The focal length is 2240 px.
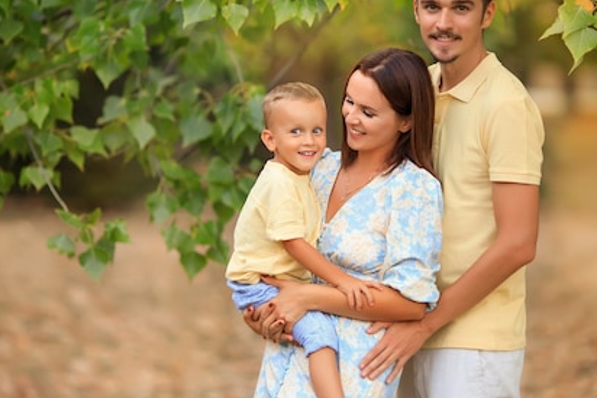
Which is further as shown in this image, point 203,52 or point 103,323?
point 103,323

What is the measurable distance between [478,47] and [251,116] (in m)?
2.47

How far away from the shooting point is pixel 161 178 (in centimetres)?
882

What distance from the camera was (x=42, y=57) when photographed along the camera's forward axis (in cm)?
916

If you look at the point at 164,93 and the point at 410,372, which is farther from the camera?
the point at 164,93

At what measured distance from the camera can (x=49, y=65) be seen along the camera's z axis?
9225 mm

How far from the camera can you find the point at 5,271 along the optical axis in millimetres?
22050

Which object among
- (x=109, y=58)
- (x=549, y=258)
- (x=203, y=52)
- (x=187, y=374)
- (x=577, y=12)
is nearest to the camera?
(x=577, y=12)

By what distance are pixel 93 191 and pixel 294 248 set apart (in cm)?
2113

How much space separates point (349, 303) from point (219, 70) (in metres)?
16.4

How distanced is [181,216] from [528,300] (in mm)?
3707

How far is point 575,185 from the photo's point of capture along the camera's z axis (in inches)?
1499

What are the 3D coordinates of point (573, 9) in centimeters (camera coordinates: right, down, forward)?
(70, -49, 572)

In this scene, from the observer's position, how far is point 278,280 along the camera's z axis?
5731 millimetres

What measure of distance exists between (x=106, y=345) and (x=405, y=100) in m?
13.1

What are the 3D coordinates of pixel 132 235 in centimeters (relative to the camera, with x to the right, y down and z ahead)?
(-186, 41, 2517)

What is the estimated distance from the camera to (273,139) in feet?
18.8

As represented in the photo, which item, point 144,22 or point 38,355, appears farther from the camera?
point 38,355

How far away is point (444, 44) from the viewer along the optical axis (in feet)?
19.1

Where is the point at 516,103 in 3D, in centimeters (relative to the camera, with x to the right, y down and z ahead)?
(55, -24, 564)

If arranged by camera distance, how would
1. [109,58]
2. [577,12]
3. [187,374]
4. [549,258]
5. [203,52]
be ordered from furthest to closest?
[549,258], [187,374], [203,52], [109,58], [577,12]

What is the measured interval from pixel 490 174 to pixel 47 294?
51.0 ft

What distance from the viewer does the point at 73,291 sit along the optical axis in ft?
69.5
